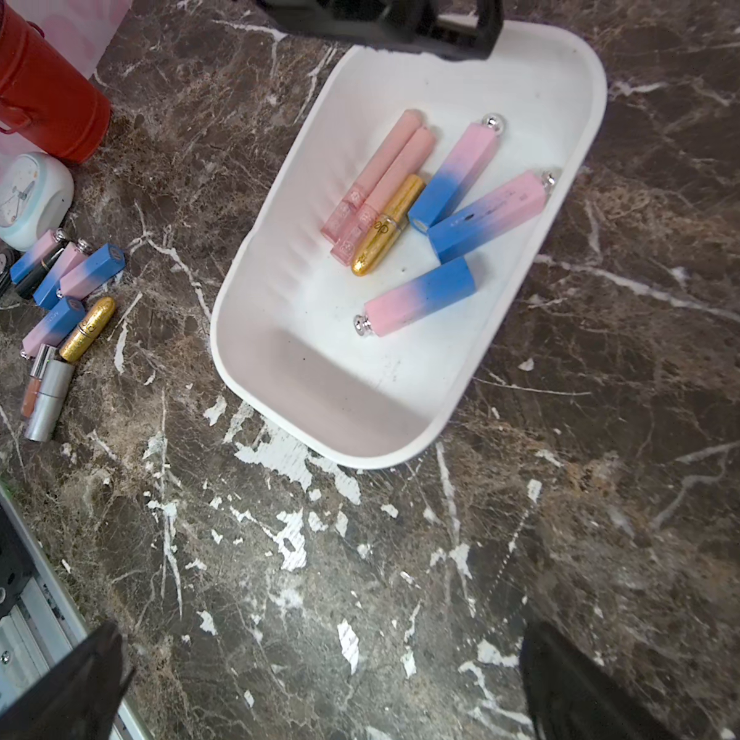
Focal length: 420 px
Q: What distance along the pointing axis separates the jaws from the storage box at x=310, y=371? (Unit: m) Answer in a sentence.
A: Moving straight along its axis, the tool tip reaches the level of the storage box at x=310, y=371 after 0.213 m.
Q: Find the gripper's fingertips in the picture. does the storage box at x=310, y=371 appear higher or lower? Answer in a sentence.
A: The storage box at x=310, y=371 is higher in the picture.
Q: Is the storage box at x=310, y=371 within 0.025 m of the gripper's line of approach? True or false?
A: false
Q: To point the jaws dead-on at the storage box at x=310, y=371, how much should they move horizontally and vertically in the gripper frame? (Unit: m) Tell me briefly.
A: It's 0.009 m to the left and 0.050 m down.
